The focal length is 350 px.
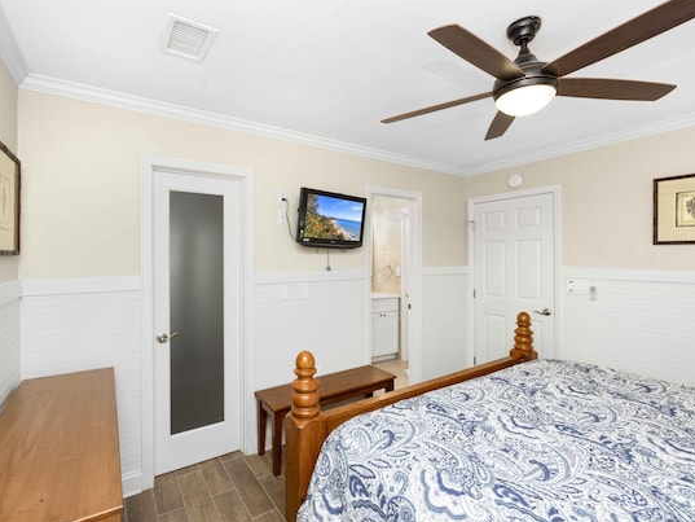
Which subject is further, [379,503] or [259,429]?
[259,429]

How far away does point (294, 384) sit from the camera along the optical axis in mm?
1474

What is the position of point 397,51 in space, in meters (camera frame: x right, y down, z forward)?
(0.24, -1.01, 1.71)

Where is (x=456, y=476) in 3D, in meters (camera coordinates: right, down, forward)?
(0.36, 0.71, 1.18)

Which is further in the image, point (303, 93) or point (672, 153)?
point (672, 153)

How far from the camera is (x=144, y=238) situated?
2.12m

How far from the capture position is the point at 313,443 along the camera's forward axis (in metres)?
1.50

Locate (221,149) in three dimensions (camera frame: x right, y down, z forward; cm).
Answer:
(-90, -79, 243)

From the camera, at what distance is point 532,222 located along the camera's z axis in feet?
11.4

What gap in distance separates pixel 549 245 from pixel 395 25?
2621mm

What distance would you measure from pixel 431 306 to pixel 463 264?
0.66m

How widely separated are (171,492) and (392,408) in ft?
5.15

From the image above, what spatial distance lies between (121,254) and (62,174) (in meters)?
0.53

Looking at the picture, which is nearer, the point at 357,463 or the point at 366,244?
the point at 357,463

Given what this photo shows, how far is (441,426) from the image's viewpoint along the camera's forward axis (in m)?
1.49

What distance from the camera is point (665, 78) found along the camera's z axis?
6.71 feet

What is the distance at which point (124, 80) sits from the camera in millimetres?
1893

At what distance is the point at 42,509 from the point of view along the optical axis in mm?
859

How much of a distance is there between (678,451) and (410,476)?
103cm

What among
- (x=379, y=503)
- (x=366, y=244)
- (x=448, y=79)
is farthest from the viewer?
(x=366, y=244)

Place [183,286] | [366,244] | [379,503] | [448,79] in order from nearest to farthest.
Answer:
[379,503] < [448,79] < [183,286] < [366,244]

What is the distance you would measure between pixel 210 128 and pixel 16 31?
3.46 feet

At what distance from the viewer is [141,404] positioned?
6.96ft
